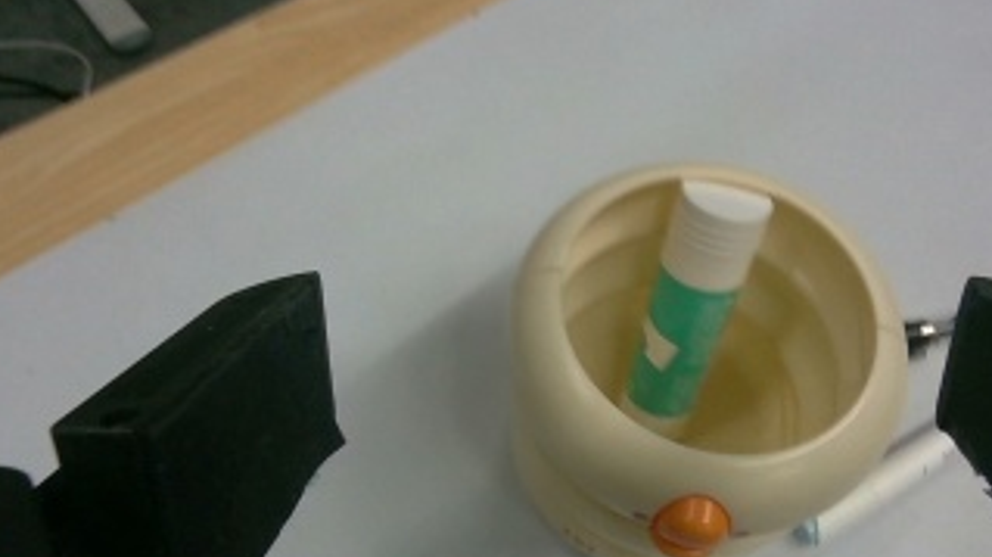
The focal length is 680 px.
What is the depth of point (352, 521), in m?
0.226
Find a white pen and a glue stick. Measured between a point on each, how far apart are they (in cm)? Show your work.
White pen: pixel (922, 452), depth ≈ 24.0 cm
Glue stick: pixel (719, 213), depth ≈ 17.9 cm
Difference in the image plane ≈ 11.7 cm
Depth difference = 24.0 − 17.9 = 6.1 cm
Total distance = √(difference in the image plane² + depth difference²) = √(11.7² + 6.1²) = 13.2 cm
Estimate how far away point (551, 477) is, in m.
0.178
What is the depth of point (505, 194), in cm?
29.9
